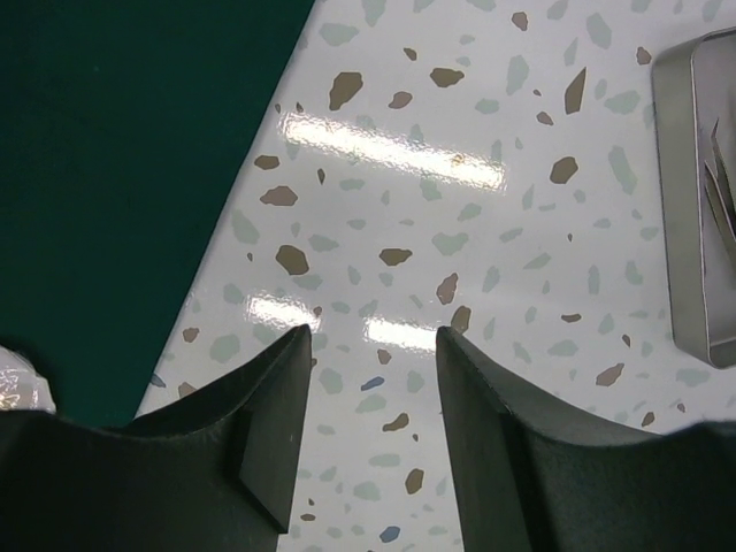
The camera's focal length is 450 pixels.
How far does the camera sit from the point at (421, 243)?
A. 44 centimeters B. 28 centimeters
B
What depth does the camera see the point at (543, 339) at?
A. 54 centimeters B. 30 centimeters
B
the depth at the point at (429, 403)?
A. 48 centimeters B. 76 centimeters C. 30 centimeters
C
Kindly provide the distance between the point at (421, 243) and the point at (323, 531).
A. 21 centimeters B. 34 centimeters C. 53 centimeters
A
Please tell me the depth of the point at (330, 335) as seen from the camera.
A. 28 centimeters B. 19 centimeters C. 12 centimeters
A
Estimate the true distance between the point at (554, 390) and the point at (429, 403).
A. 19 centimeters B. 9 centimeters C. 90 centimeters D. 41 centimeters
B
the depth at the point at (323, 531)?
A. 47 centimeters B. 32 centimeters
B
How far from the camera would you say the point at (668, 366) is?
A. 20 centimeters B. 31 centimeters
B
